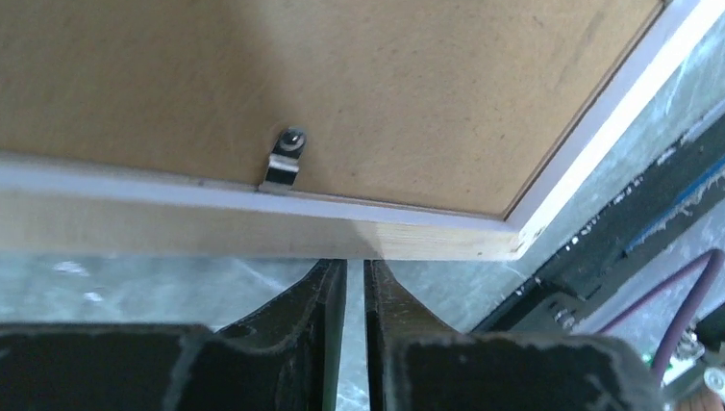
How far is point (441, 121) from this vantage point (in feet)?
0.41

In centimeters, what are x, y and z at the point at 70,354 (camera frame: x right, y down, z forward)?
(-2.3, 1.2, 3.3)

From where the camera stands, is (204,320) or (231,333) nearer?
(231,333)

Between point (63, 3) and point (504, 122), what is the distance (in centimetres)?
11.8

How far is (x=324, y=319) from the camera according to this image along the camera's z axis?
91 mm

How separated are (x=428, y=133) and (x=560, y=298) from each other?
7.12 inches

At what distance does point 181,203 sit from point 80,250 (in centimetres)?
2.6

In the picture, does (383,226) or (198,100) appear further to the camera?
(383,226)

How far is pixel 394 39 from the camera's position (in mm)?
103

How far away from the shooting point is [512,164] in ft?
0.49

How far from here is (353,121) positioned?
0.12 metres

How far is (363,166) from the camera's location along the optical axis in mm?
128

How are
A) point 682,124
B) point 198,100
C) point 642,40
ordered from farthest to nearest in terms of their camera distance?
point 682,124 → point 642,40 → point 198,100

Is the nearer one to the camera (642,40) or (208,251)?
(208,251)

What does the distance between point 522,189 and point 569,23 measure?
2.48 inches

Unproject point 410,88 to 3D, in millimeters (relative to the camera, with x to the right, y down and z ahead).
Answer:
(13, -32, 114)

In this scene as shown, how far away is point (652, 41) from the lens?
5.41 inches

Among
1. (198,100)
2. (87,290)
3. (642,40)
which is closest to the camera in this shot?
(198,100)

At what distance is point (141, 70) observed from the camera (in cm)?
8.8

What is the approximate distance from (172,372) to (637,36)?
165mm

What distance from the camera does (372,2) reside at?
9.4 cm

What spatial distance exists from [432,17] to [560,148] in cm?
8.3

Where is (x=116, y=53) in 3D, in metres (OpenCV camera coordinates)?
(-0.050, -0.031, 0.084)
